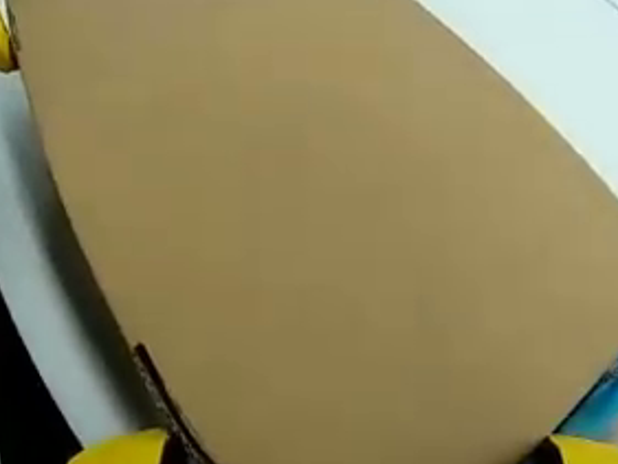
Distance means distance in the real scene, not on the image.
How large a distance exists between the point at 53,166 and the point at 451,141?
4.98 inches

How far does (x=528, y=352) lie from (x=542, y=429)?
0.067 feet

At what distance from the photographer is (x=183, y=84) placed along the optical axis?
5.89 inches

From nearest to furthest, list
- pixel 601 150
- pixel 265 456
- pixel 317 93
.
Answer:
1. pixel 265 456
2. pixel 317 93
3. pixel 601 150

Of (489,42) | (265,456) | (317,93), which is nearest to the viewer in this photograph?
(265,456)

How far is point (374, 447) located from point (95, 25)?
0.180 meters

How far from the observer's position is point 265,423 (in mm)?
104

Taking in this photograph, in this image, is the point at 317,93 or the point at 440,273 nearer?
the point at 440,273

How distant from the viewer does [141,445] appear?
0.102m

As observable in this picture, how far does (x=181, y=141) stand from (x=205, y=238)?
1.42 inches

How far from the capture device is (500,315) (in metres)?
0.110

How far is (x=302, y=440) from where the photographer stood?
10.2 centimetres

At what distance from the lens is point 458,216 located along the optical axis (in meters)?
0.121

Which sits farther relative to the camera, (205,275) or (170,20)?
(170,20)

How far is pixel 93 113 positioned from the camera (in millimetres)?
144

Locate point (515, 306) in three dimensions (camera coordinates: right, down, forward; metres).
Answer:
(0.053, 0.019, 0.111)

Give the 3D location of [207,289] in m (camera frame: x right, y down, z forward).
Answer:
(-0.026, 0.015, 0.116)

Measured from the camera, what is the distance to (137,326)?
0.113 meters

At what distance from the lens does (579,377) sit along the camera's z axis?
0.342 feet

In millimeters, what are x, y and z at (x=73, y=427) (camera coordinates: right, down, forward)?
(-108, 88, 178)

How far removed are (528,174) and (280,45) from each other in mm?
97

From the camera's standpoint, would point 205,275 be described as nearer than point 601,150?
Yes
